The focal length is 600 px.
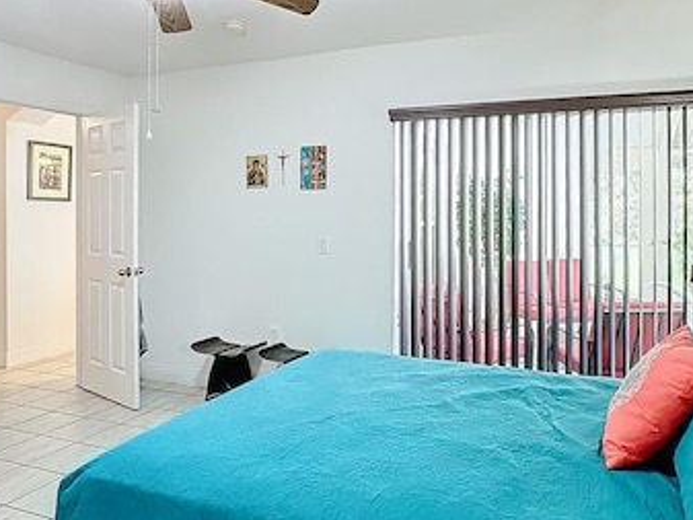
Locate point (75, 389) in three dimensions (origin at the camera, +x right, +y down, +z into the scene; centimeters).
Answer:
(-213, 101, 507)

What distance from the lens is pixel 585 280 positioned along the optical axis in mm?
3615

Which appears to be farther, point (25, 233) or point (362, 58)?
point (25, 233)

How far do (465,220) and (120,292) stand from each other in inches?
100

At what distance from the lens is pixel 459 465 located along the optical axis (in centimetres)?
158

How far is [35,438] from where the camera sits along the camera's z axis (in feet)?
13.1

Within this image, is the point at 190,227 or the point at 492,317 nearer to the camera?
the point at 492,317

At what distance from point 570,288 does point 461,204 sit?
0.89 m

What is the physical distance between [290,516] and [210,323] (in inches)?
149

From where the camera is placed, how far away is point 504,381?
233 cm

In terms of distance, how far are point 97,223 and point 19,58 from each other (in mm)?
1262

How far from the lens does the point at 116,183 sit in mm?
4539

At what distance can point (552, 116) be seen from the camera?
3.64 meters

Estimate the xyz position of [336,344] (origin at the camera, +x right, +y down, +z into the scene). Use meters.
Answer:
(-0.06, 0.61, 4.49)

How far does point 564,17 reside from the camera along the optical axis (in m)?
3.45

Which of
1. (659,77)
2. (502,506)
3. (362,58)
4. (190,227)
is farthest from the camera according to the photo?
(190,227)

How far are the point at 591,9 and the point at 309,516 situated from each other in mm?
3163

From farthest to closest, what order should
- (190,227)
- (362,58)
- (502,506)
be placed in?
(190,227), (362,58), (502,506)

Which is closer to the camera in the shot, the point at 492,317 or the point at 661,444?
the point at 661,444

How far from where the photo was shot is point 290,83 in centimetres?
456

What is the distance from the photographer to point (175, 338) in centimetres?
522

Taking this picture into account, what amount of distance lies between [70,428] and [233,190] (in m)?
2.01

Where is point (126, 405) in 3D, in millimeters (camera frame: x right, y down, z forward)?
(-1549, 1031, 4538)
